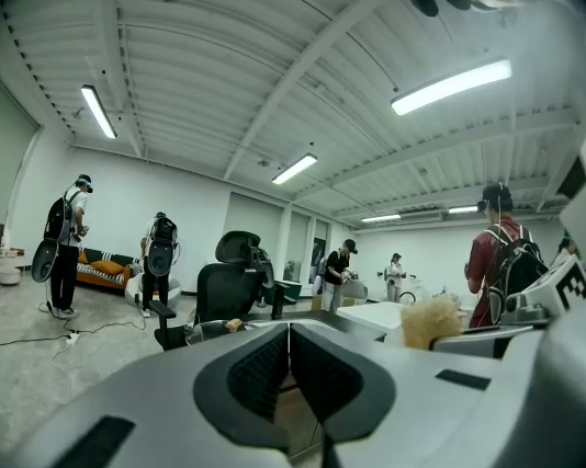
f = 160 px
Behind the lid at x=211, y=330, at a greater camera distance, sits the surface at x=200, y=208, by 2.75 m.
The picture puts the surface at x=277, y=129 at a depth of 2.17 m.
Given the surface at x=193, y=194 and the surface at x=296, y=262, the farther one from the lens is the surface at x=296, y=262.
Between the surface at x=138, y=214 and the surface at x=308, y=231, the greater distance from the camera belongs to the surface at x=308, y=231.
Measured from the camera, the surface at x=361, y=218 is 4.65 m away.
